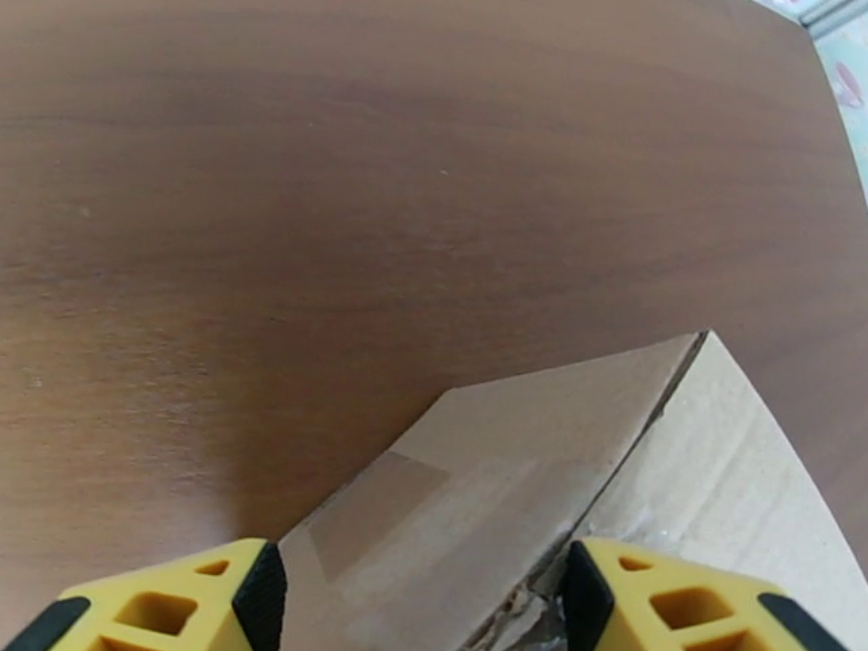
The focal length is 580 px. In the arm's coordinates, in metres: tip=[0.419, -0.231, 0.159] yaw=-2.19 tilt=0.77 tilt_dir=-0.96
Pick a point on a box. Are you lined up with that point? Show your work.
Box: pixel (427, 569)
Spot straight below the gripper: (318, 471)
Error right in the picture ≈ 0.004 m
Error up in the picture ≈ -0.008 m
Picture right, in the arm's axes = (cos(yaw), sin(yaw)) = (cos(-2.19), sin(-2.19)) = (-0.580, -0.814)
Picture up, in the arm's axes = (-sin(yaw), cos(yaw)) = (0.814, -0.580)
Move = error right · picture right + error up · picture up = 0.004 · (-0.580, -0.814) + (-0.008) · (0.814, -0.580) = (-0.009, 0.001) m
Goal = tip + move = (0.419, -0.231) + (-0.009, 0.001) = (0.410, -0.230) m
Length of the move = √((-0.009)² + 0.001²) = 0.009 m
Lined up (within 0.02 m)? 0.009 < 0.02, so yes
